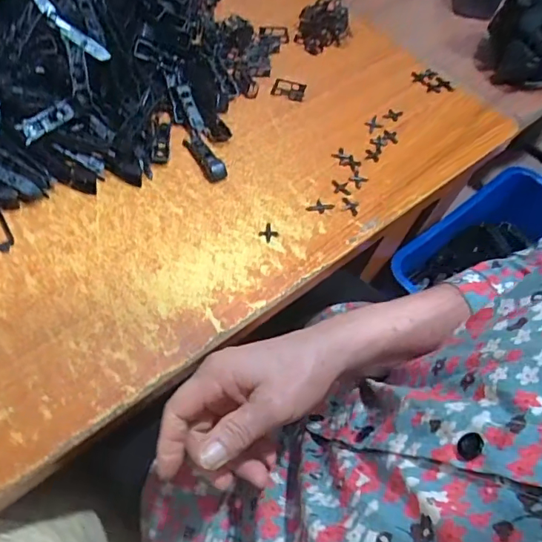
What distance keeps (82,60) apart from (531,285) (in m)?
0.452

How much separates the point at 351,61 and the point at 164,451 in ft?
1.766

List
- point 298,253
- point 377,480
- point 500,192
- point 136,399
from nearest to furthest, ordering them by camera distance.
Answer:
1. point 377,480
2. point 136,399
3. point 298,253
4. point 500,192

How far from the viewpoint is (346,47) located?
25.91 inches

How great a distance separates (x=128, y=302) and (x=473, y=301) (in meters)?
0.280

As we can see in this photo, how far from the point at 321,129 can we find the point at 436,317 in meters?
0.301

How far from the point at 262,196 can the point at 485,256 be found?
74.2cm

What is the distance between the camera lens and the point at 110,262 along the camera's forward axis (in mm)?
441

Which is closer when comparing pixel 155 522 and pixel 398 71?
pixel 155 522

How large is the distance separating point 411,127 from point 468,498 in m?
0.480

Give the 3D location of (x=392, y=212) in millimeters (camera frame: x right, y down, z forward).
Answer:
(124, -60, 523)

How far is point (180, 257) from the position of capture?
45.3 centimetres

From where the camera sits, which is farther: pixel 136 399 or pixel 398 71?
pixel 398 71

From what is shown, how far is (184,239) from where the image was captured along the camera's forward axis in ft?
1.528

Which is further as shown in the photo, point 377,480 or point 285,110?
point 285,110

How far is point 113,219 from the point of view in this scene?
468mm

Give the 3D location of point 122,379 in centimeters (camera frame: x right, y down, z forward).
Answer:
(-12.3, 9.0, 38.2)

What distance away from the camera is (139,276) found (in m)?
0.437

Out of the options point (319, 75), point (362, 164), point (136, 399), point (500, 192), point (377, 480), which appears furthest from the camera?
point (500, 192)

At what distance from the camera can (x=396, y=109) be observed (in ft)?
1.985

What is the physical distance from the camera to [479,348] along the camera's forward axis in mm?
265

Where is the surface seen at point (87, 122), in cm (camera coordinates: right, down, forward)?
(-19.2, -15.4, 49.2)

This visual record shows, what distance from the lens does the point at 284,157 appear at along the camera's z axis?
543 millimetres
